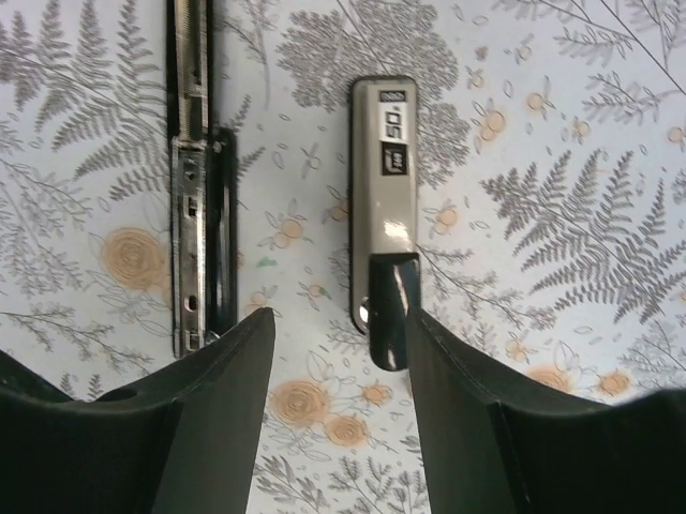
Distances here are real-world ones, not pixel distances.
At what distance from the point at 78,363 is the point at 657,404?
324mm

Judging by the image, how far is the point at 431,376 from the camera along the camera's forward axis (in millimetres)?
105

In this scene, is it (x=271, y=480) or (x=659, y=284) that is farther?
(x=271, y=480)

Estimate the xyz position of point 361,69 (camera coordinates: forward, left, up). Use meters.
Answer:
(0.224, -0.010, 0.103)

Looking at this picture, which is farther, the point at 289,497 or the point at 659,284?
the point at 289,497

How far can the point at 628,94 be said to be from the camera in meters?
0.234

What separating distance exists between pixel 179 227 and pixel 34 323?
0.441 ft

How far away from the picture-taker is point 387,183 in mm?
202

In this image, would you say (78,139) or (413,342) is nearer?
(413,342)

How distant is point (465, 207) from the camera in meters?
0.253

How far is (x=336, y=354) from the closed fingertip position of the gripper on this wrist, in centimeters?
14.2

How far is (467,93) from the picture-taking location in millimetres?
231

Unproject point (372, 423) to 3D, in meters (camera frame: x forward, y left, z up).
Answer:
(0.306, -0.021, -0.118)

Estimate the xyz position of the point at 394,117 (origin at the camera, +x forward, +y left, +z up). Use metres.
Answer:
(0.199, -0.024, 0.068)

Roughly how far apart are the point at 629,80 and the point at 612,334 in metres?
0.163

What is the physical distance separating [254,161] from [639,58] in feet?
0.720

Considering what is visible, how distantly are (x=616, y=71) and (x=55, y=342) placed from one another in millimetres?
377

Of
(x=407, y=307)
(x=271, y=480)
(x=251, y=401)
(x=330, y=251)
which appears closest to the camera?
(x=251, y=401)

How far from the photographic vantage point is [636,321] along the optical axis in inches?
11.22

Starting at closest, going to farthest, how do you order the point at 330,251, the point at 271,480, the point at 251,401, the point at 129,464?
the point at 129,464 → the point at 251,401 → the point at 330,251 → the point at 271,480

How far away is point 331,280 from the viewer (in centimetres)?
26.6

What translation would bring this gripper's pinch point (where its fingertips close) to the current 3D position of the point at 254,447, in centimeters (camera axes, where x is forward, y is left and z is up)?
(-3.5, 2.3, -3.2)

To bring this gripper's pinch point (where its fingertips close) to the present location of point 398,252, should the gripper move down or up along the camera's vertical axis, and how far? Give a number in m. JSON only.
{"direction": "up", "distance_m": 0.024}

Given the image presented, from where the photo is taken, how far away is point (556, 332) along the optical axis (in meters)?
0.285

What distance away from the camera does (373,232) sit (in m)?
0.207

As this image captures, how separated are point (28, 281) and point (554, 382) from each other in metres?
0.357

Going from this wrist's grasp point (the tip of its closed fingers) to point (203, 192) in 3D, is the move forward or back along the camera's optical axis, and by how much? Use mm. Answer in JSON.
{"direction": "forward", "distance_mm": 67}
